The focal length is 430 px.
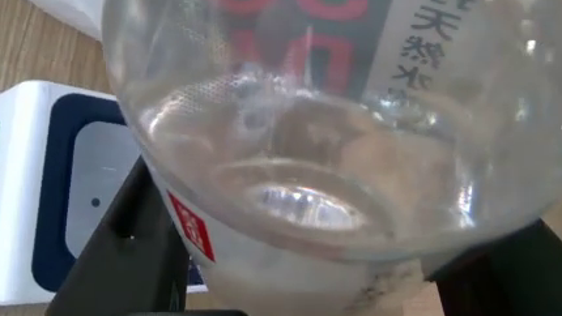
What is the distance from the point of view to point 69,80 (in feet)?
0.941

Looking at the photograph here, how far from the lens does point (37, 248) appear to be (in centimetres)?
22.2

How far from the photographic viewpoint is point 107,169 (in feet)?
0.834

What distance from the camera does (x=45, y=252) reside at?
224mm

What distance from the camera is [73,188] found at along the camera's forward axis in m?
0.239

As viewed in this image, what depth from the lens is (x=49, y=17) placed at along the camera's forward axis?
0.279 metres

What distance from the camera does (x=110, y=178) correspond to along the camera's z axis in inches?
10.01
